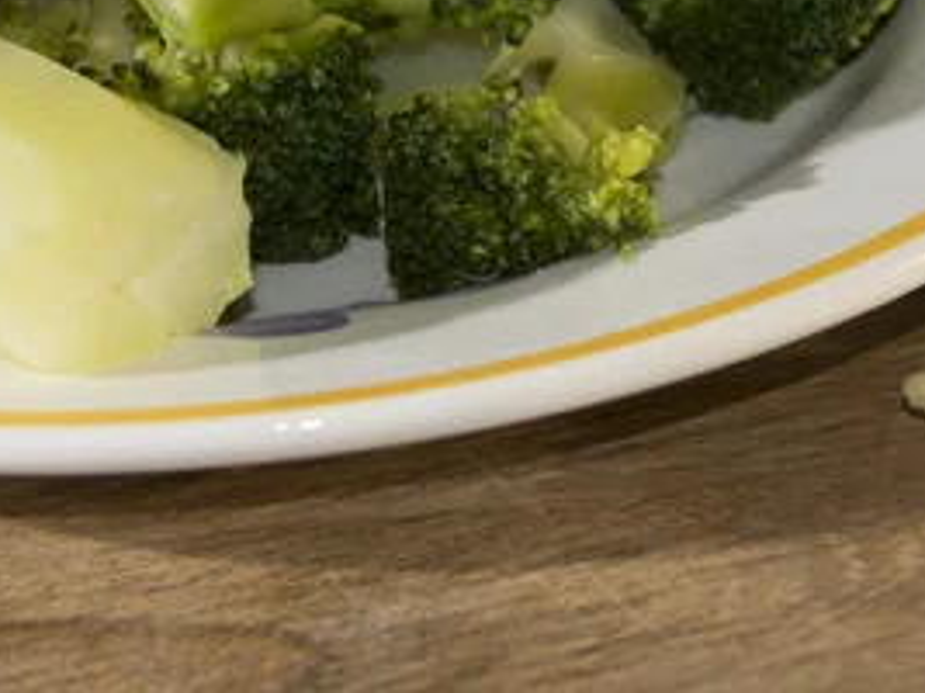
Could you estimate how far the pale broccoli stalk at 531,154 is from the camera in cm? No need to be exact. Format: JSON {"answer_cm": 42}
